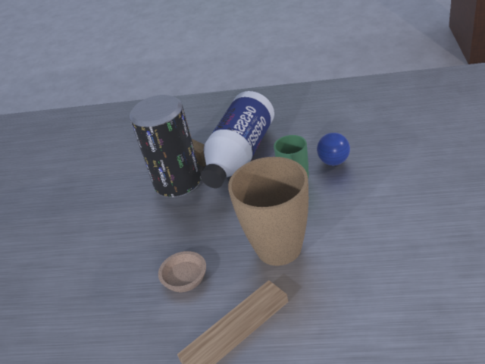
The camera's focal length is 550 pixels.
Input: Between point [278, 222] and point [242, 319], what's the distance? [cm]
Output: 10.3
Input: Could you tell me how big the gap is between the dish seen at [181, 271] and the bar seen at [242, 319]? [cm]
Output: 5.7
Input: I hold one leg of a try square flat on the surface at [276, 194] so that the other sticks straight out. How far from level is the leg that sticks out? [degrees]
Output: 9
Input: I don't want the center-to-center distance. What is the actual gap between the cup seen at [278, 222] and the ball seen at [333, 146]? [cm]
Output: 11.0
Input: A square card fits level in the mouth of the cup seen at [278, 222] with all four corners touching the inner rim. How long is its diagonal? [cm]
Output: 7.5
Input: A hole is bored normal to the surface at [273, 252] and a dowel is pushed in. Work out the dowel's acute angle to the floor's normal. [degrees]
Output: 78
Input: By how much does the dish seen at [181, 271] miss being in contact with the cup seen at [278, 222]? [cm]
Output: 5.4
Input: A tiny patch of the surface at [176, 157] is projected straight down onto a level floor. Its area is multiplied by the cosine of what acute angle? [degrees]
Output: 90
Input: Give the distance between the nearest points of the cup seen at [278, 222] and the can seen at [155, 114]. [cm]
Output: 11.7
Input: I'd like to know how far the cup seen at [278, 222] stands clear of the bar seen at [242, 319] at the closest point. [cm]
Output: 2.7
